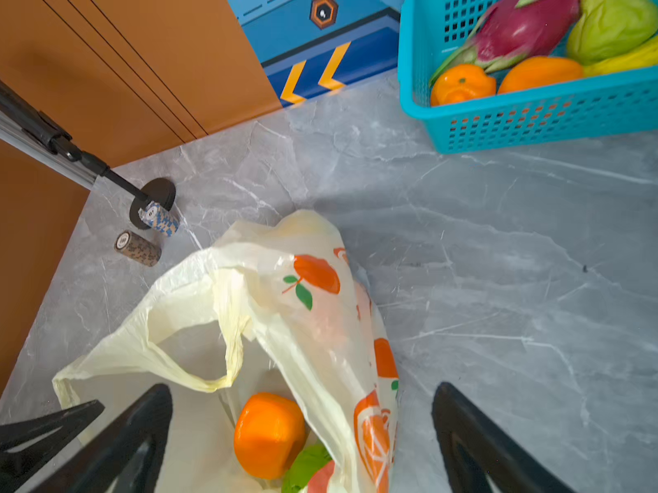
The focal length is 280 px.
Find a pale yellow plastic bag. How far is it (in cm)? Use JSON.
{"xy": [270, 283], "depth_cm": 19.8}
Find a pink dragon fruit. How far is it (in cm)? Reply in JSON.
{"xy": [520, 29], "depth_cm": 32.8}
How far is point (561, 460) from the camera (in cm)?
22.6
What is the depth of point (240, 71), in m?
0.531
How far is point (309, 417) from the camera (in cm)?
15.6
